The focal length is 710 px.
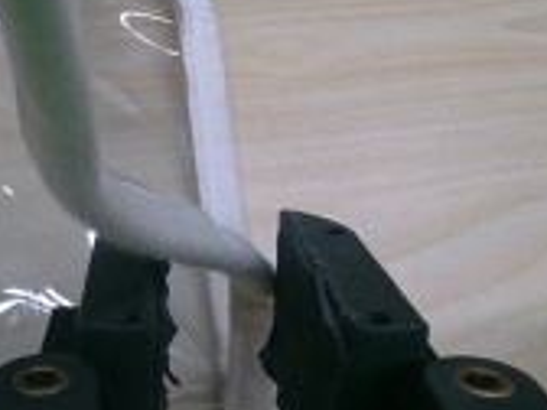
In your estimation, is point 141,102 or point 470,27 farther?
point 470,27

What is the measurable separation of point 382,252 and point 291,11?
0.256 feet

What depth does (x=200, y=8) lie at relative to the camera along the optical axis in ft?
0.633

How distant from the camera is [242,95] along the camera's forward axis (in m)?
0.182

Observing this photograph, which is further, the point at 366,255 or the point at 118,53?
the point at 118,53

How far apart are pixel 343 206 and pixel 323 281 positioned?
8.4cm

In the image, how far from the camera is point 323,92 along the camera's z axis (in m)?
0.190

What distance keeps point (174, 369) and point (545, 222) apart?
4.21 inches

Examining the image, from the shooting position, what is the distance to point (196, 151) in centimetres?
16.5

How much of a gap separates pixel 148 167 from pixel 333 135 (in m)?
0.050

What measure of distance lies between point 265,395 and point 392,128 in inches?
3.49

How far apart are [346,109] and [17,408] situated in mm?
140

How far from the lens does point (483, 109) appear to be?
0.203 meters

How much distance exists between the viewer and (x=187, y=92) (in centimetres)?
17.4

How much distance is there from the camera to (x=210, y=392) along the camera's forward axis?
123 mm

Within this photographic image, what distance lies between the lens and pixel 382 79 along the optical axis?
0.199 metres

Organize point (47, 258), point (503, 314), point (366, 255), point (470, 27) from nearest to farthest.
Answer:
1. point (366, 255)
2. point (47, 258)
3. point (503, 314)
4. point (470, 27)

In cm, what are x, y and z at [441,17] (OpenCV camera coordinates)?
(4.8, -5.5, 22.1)

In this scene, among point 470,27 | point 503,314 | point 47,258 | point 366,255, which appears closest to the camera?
point 366,255

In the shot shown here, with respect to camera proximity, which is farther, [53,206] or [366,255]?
[53,206]

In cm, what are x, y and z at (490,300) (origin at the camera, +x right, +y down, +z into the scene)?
(4.8, 2.2, 16.8)

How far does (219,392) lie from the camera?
0.124m

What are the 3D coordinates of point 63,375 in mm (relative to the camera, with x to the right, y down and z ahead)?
(-22, 17, 69)
